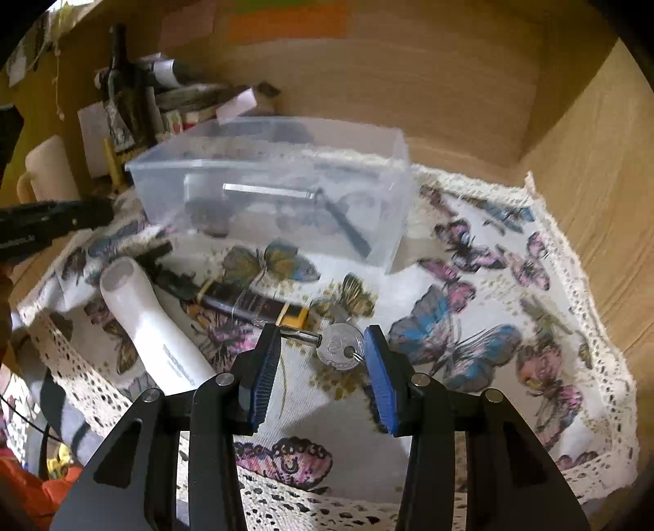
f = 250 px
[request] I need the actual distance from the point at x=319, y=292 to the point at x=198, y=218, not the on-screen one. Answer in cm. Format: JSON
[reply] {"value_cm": 13.0}
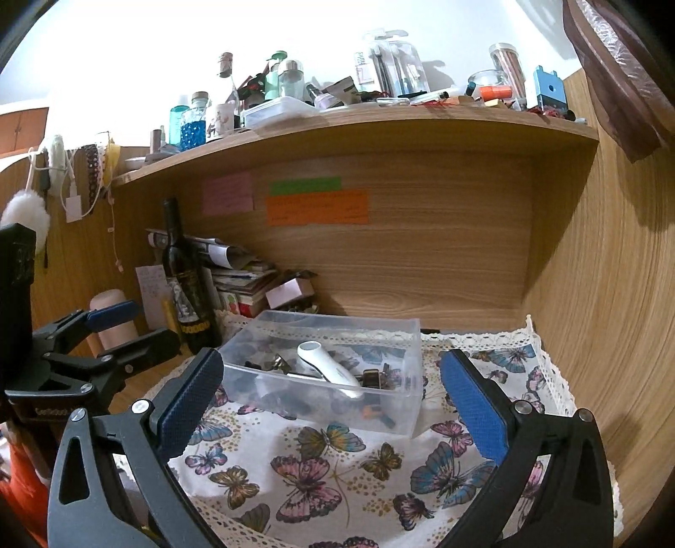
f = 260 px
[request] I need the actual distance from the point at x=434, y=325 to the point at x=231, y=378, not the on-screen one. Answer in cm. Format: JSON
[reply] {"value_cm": 38.8}
